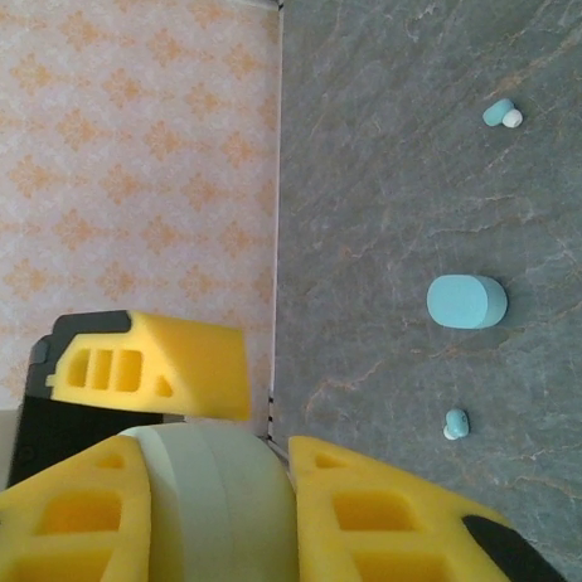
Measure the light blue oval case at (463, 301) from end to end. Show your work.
True span ≈ 5.9 cm
Opposite edges: (427, 301), (507, 301)
Span in pixels = 507 - 427 = 80 px
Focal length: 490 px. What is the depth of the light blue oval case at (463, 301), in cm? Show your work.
Distance from the camera = focal length × true span / span in pixels = 490 × 5.9 / 80 = 36.1 cm
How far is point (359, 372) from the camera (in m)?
0.52
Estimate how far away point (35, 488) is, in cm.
7.1
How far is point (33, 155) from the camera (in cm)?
68.5
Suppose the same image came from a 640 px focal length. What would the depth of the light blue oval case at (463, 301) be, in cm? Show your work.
Distance from the camera = focal length × true span / span in pixels = 640 × 5.9 / 80 = 47.2 cm
